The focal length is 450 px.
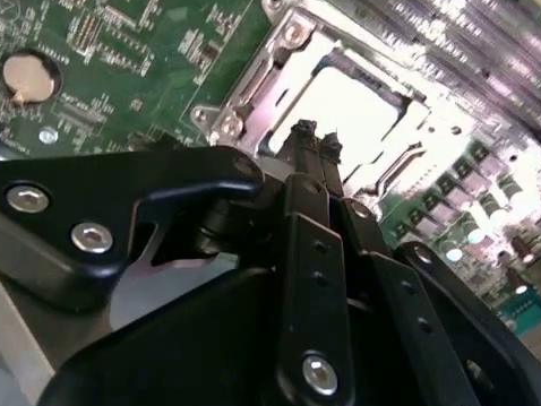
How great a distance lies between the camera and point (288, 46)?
0.549ft

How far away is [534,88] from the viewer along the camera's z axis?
0.18 meters

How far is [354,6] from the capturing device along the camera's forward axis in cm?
16.1

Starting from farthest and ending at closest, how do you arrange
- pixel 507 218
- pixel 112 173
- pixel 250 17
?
pixel 507 218
pixel 250 17
pixel 112 173

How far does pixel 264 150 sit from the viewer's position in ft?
0.63

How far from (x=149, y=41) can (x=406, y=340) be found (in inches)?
5.77

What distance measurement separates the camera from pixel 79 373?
56 millimetres

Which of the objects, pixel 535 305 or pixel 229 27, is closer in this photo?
pixel 229 27

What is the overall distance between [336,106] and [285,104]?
0.066 feet

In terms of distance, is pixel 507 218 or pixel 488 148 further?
pixel 507 218

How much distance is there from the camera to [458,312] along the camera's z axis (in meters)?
0.10

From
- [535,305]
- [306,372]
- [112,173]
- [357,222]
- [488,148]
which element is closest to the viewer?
[306,372]

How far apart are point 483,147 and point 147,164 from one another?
0.515 ft

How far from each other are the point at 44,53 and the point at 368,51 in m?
0.13

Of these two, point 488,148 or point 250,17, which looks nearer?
point 250,17

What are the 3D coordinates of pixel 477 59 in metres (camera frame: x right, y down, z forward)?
(0.080, -0.056, 0.171)

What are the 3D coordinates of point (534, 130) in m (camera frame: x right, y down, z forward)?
(0.112, -0.031, 0.187)

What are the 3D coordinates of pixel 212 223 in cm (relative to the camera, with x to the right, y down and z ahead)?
(-1.4, 0.5, 10.8)

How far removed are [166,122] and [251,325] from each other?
13.6 cm

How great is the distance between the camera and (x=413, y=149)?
0.627 ft

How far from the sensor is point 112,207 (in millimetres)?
80

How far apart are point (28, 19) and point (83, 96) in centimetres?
3.4

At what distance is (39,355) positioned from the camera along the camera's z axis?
0.07m
